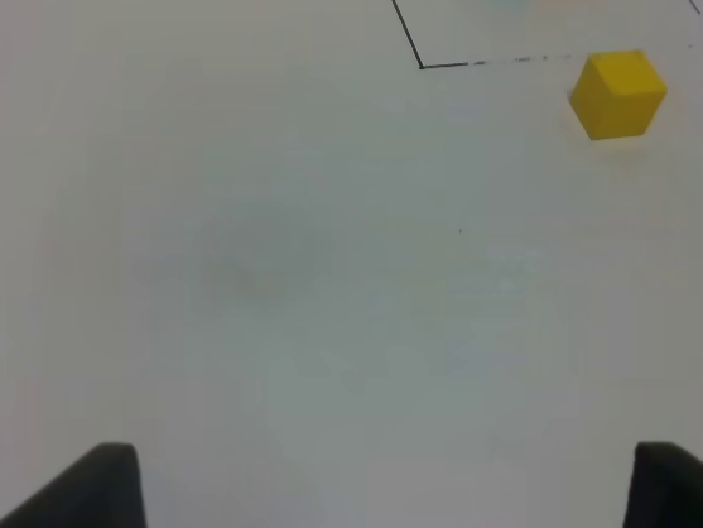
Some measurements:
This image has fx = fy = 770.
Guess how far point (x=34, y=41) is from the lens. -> Around 0.506 m.
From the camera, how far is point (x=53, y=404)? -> I'd estimate 0.365 m.
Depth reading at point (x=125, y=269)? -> 0.410 m or so.
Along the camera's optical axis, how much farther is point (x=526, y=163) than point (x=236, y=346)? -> About 0.084 m further away.
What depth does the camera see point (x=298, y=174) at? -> 0.456 m or so.
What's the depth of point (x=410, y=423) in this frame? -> I'd estimate 0.370 m.
